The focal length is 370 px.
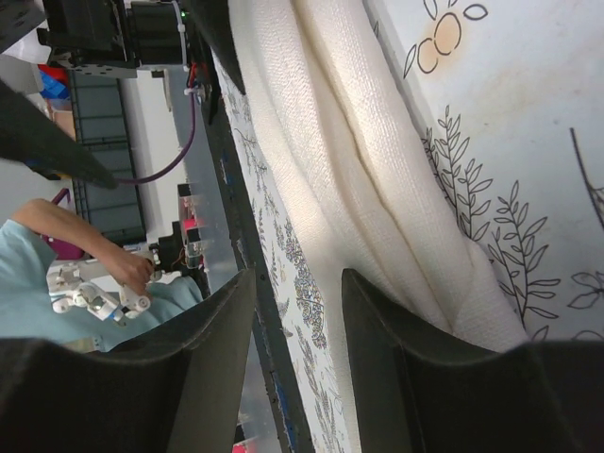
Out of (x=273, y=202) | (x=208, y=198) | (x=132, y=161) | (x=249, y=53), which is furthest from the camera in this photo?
(x=132, y=161)

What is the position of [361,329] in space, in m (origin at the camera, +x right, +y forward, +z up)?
(0.017, 0.108, -0.029)

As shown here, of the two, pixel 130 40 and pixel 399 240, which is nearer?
pixel 399 240

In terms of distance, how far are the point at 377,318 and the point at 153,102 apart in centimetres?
267.0

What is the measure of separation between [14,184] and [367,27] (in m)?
2.789

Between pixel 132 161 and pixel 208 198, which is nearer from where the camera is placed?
pixel 208 198

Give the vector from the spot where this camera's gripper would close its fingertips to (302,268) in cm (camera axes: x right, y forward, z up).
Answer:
(0.1, 7.1, -0.3)

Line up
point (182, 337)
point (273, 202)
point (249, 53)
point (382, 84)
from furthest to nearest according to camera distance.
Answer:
point (273, 202) → point (249, 53) → point (382, 84) → point (182, 337)

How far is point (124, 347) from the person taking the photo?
7.0 cm

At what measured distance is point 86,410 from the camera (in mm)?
41

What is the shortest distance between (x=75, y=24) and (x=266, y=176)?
0.245 m

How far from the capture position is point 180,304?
3.420 feet

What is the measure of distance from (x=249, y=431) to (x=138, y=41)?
22.96 inches

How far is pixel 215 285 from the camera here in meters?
0.690

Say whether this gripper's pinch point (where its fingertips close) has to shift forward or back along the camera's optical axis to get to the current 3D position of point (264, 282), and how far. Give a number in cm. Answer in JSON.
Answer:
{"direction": "forward", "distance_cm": 17.2}

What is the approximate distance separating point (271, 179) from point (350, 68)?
0.139 m

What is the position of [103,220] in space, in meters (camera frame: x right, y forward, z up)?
(-1.146, 2.121, 0.059)

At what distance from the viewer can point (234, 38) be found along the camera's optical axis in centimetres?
15.6

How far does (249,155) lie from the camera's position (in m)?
0.287

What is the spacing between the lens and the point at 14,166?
2272mm

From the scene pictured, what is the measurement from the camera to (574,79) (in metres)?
0.067

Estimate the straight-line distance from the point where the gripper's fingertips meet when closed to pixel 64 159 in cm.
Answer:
12.6

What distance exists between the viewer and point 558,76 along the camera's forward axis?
0.228 feet

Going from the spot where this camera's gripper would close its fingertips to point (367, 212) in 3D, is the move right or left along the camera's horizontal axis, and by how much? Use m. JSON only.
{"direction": "right", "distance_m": 0.022}

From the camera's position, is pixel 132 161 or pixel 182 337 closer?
pixel 182 337

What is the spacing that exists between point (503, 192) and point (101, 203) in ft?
7.841

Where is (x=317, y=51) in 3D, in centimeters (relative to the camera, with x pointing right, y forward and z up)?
(0.5, 12.4, 6.0)
